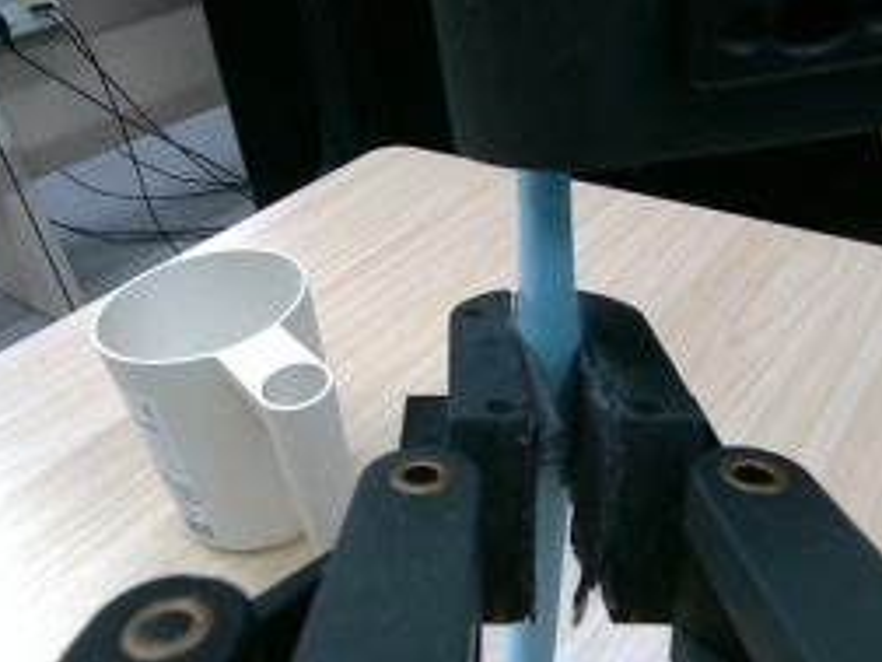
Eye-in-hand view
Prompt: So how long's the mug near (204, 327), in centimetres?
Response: 11.4 centimetres

